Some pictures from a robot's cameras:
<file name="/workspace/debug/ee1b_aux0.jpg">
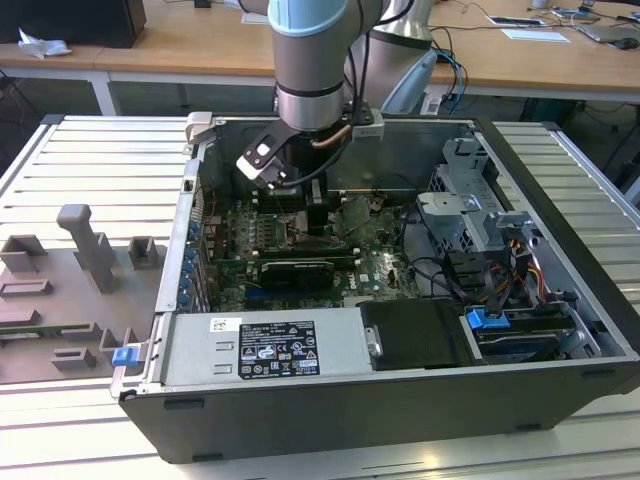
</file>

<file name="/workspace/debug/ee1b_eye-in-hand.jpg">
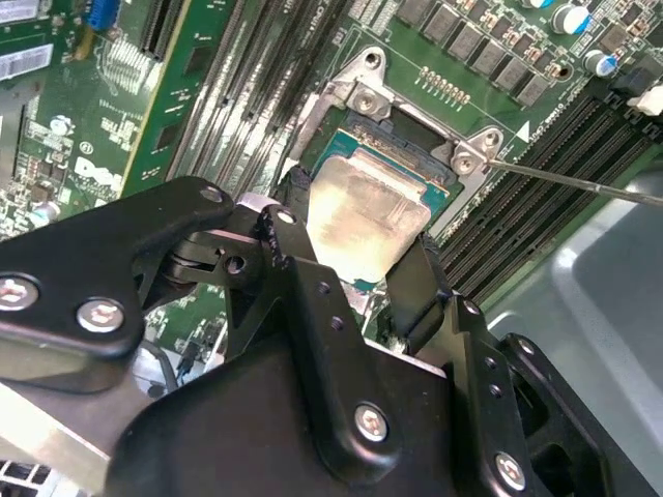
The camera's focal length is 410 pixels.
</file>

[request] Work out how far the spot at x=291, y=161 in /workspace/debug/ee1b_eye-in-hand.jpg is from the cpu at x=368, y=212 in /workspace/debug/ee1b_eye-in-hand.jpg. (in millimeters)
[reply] It comes to 45 millimetres.
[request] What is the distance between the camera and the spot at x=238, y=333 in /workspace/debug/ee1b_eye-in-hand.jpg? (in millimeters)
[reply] Looks like 100 millimetres.
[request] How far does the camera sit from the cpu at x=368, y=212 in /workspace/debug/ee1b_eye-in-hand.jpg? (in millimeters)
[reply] 141 millimetres, roughly.
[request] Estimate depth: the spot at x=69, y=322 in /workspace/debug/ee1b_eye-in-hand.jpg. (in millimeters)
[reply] The camera is 57 millimetres from the spot at x=69, y=322 in /workspace/debug/ee1b_eye-in-hand.jpg.
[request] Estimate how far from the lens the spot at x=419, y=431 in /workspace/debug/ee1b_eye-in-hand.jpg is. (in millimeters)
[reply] Somewhere near 74 millimetres.
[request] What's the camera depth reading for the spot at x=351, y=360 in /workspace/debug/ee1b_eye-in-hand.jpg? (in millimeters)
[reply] The depth is 71 millimetres.
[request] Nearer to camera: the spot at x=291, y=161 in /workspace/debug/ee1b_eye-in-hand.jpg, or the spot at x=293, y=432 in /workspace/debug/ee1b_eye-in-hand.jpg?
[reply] It's the spot at x=293, y=432 in /workspace/debug/ee1b_eye-in-hand.jpg.
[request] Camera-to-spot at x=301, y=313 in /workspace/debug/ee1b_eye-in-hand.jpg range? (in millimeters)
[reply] Looks like 77 millimetres.
